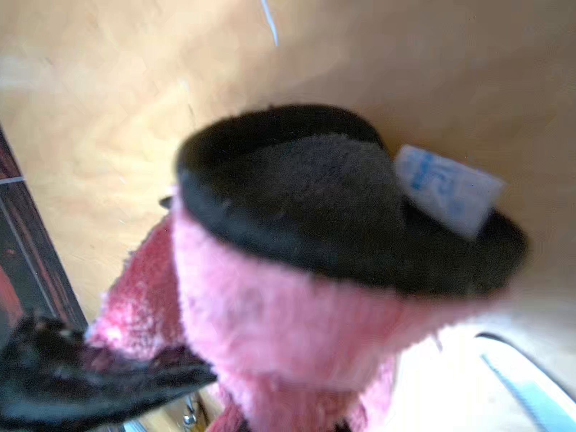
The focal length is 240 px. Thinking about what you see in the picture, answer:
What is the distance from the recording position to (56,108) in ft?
0.810

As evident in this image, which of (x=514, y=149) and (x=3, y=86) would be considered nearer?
(x=514, y=149)

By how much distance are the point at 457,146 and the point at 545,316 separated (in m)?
0.052

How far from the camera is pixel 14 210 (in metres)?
0.506

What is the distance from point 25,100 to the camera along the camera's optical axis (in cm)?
30.1

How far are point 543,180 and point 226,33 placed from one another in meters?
0.118

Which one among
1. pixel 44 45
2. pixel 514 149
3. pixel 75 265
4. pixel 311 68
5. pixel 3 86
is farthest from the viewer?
pixel 75 265

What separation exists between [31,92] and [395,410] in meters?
0.448

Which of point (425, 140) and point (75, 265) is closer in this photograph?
point (425, 140)

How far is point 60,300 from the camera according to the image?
0.573 metres

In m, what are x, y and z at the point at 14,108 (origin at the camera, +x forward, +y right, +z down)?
(0.348, -0.406, -0.149)

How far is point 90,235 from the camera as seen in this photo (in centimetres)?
31.2

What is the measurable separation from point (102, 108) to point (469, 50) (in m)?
0.234

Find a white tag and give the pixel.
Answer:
[447,191]

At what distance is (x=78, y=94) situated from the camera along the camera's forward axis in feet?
0.675

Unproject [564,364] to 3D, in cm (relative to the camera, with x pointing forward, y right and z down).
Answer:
(7.1, 7.9, 4.0)

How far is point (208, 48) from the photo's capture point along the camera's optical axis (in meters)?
0.110

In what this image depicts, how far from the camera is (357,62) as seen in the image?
0.078 meters
